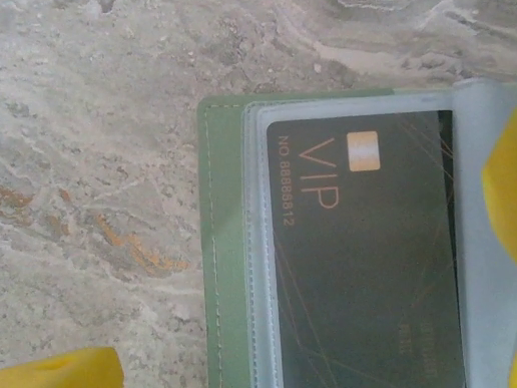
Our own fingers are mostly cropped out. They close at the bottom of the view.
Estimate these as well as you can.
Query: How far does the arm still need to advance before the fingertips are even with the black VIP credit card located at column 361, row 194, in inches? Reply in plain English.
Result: Counting only the direction the gripper points, the black VIP credit card located at column 361, row 194 is ahead of the jaw tips by 1.3 in.
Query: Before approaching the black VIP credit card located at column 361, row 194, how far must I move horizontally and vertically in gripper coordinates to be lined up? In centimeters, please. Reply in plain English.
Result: The sideways and vertical offset from the gripper's axis to the black VIP credit card located at column 361, row 194 is 1.3 cm right and 3.2 cm up.
